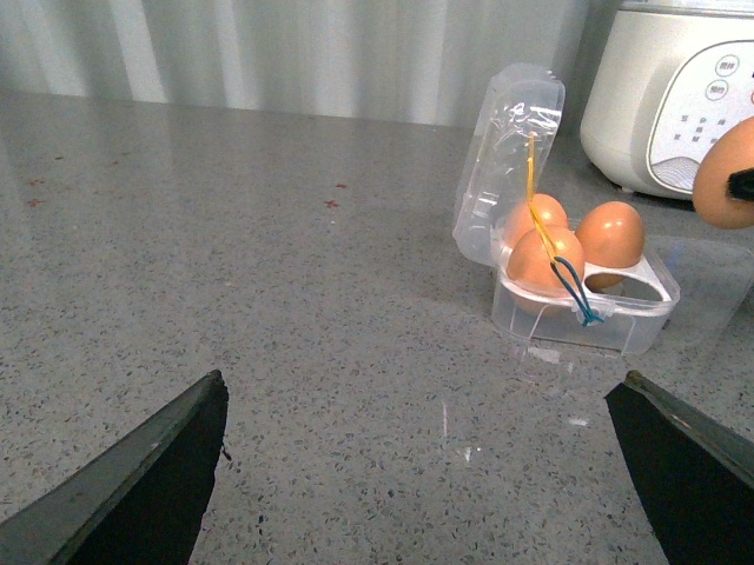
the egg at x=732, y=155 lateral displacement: Right 170 mm
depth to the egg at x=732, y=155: 234 mm
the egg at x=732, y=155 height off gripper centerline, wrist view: Up 11 mm
